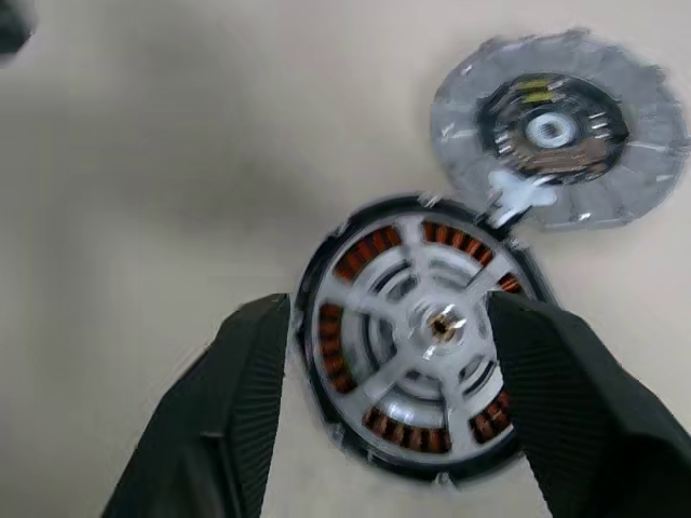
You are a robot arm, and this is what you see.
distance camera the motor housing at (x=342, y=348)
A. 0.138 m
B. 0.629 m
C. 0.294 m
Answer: A
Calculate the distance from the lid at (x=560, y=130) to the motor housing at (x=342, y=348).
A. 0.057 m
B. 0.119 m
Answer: B
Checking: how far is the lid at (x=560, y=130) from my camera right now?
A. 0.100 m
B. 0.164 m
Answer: B
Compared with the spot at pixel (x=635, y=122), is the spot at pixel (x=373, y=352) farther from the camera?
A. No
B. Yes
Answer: A
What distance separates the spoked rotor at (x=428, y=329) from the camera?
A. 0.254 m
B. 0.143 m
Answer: B
